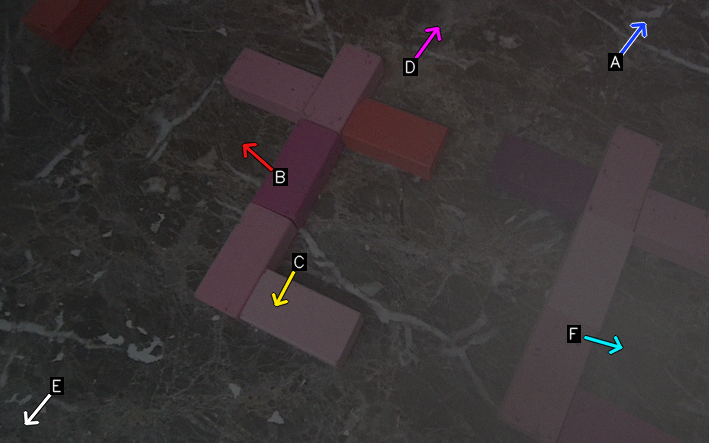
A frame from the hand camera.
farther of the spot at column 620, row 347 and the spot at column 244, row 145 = The spot at column 244, row 145.
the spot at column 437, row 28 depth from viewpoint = 31.1 cm.
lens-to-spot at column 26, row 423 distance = 23.8 cm.
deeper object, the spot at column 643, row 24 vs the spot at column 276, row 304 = The spot at column 643, row 24.
